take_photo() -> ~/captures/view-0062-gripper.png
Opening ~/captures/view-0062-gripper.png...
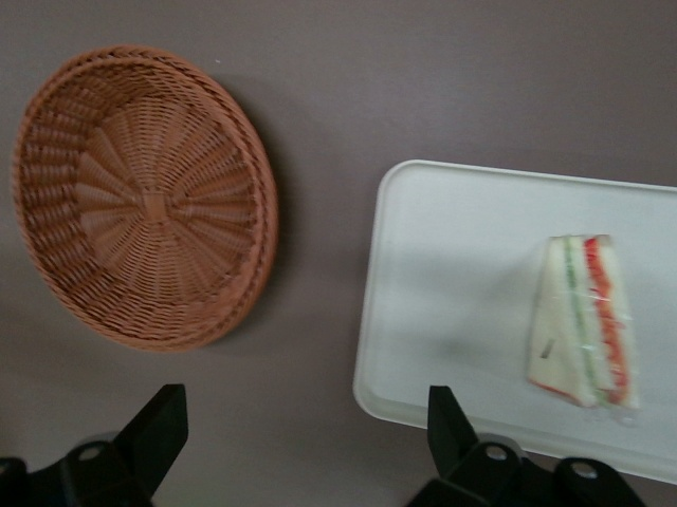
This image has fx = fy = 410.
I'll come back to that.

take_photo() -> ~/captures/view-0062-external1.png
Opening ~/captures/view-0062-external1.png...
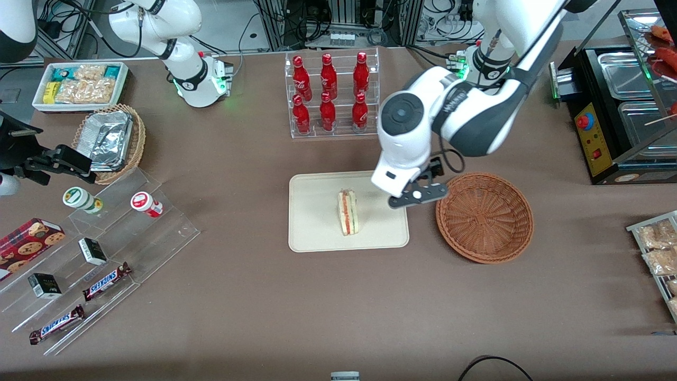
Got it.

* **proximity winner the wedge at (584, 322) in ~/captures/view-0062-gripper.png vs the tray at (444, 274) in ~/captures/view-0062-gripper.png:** wedge
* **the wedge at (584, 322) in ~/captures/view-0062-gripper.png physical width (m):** 0.09
